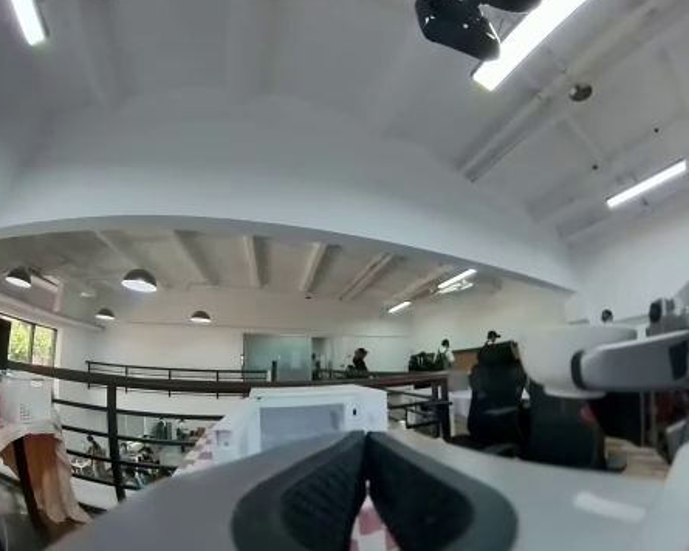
Input: Answer this for the image: the point at 263,143 closer to the camera than the point at 226,328? True or false?
Output: True
Input: How far back from the point at 291,424 is the point at 236,203 along the optical axis in feet? A rough figure will do.
Output: 3 ft
Input: How far does the camera sit from the point at 161,395 in feet? A rough figure will do.
Output: 16 ft
